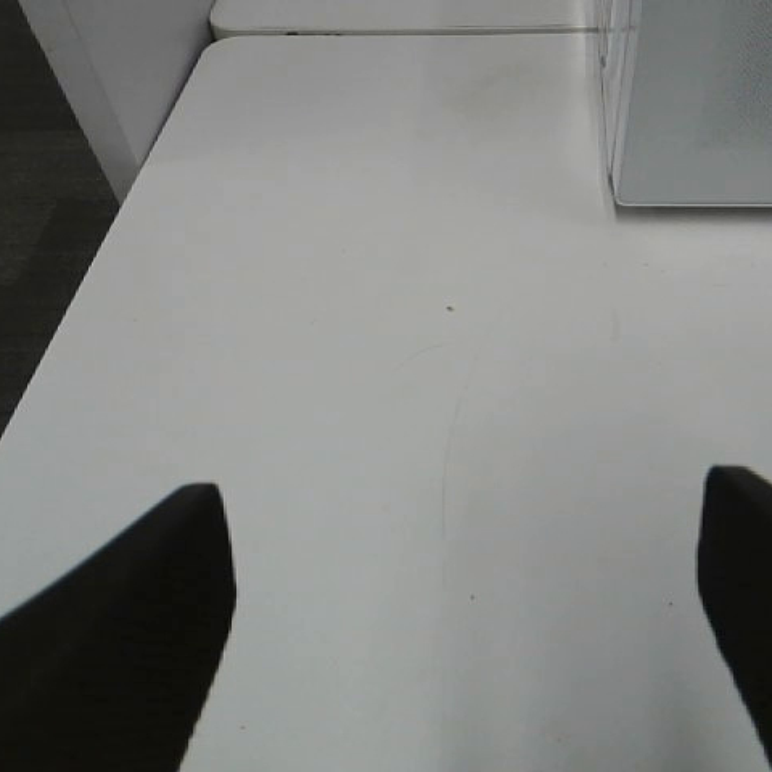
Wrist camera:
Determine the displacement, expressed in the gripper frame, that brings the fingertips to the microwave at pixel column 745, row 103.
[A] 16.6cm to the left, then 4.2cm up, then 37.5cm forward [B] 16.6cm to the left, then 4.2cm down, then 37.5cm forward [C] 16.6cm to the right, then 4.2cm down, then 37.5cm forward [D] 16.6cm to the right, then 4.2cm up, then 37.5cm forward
[D]
